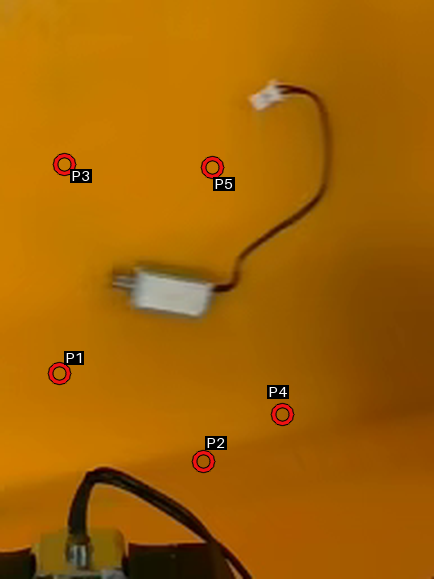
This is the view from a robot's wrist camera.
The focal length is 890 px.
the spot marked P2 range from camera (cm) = 27.3
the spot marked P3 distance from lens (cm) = 23.8
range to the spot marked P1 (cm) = 25.7
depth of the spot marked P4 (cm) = 27.4
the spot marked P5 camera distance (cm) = 24.5
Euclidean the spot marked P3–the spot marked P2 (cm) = 9.8
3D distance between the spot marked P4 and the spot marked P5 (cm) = 7.8
